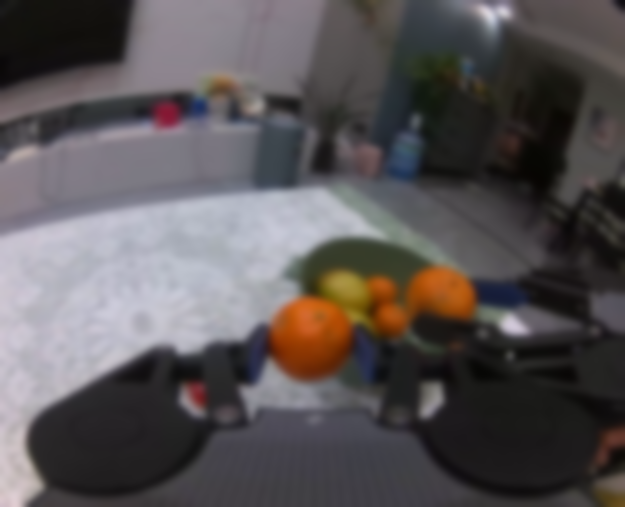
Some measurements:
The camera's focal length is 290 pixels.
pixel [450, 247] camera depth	1.5 m
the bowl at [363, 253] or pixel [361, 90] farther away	Pixel [361, 90]
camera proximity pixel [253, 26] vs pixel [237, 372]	Pixel [237, 372]
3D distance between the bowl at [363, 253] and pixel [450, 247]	1.4 m
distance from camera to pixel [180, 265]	0.4 m
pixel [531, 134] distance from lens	3.7 m
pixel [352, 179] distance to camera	2.1 m
